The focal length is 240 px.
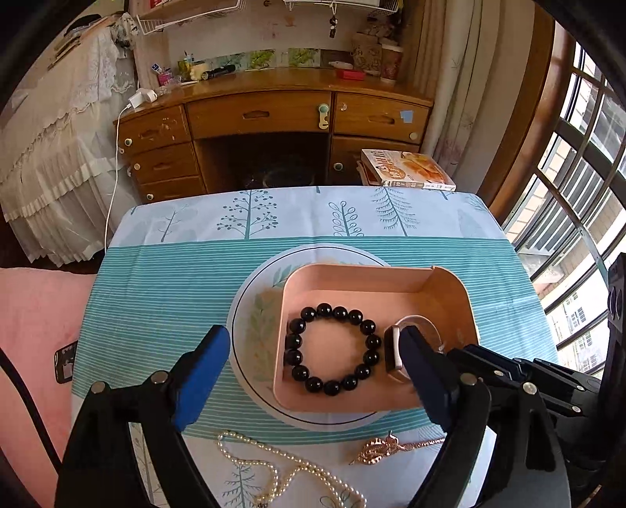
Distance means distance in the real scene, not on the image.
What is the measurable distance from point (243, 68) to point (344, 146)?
0.750 meters

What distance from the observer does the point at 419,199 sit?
0.356 metres

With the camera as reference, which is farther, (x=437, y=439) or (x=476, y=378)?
(x=437, y=439)

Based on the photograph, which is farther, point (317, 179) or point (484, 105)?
point (317, 179)

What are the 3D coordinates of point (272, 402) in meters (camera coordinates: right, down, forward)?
(-0.034, 0.122, 0.187)

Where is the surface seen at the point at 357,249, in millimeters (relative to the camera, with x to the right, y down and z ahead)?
(55, -18, 290)

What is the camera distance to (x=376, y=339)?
20.9cm

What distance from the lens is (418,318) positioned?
21.4 centimetres

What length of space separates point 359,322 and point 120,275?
0.316 m

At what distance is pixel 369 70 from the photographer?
79.2 centimetres

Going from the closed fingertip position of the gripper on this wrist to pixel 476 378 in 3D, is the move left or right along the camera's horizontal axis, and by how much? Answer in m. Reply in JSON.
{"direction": "right", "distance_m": 0.062}

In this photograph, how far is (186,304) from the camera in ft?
0.787

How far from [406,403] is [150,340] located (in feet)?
0.879

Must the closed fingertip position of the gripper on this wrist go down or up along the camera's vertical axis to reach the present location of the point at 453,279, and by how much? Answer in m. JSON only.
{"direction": "up", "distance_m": 0.020}

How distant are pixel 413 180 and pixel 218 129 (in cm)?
65.4

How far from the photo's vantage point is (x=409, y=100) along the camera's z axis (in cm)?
60.4

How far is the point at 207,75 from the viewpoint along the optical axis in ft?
2.491

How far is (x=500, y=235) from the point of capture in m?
0.321

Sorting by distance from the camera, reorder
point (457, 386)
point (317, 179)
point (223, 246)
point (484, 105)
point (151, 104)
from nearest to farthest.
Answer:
point (457, 386), point (223, 246), point (484, 105), point (151, 104), point (317, 179)

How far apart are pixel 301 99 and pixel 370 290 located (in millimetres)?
671

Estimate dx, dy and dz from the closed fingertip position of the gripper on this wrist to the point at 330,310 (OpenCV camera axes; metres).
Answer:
(0.019, 0.008, 0.097)

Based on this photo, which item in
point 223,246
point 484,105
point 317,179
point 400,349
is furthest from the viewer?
point 317,179

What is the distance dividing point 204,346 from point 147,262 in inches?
9.94

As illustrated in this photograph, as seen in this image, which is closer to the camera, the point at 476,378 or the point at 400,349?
the point at 476,378

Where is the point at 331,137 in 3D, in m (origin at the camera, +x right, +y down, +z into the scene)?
(0.069, -0.439, 0.743)

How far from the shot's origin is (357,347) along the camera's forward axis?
0.215 m

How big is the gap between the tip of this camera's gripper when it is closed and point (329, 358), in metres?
0.096
